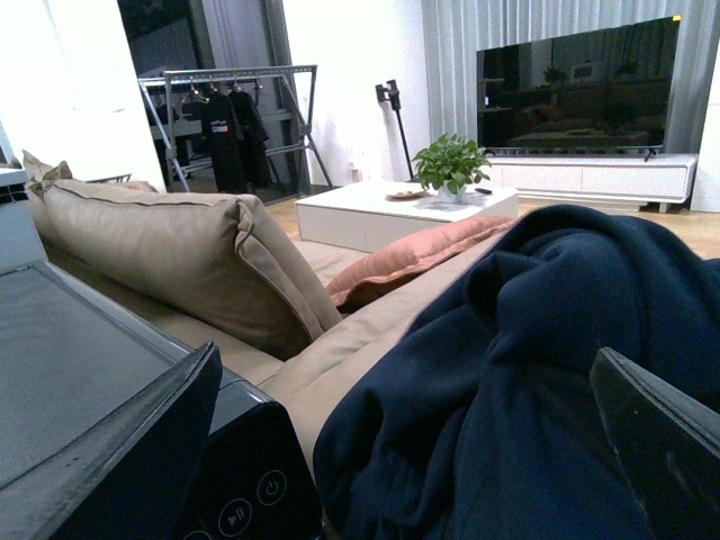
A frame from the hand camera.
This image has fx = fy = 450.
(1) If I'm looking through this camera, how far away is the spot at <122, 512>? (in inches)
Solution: 2.7 in
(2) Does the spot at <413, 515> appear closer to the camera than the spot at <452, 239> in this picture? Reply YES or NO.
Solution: YES
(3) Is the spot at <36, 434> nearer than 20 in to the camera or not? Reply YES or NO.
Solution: YES
